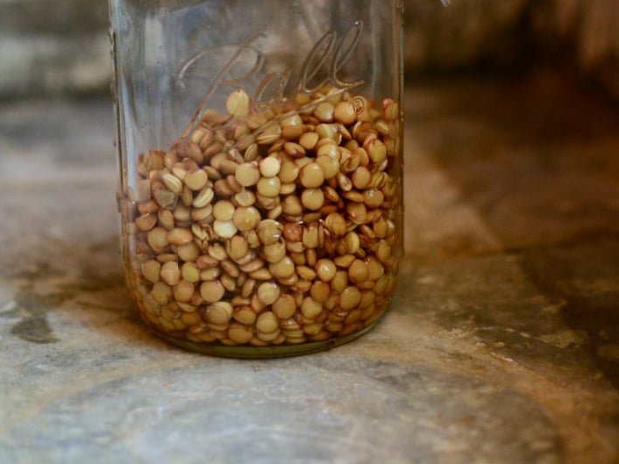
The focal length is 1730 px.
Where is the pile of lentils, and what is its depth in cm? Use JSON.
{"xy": [269, 224], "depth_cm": 57.5}
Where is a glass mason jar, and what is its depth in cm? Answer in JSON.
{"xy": [251, 143], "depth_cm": 57.9}
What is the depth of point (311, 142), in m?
0.581
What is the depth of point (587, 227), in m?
0.730
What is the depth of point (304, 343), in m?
0.592
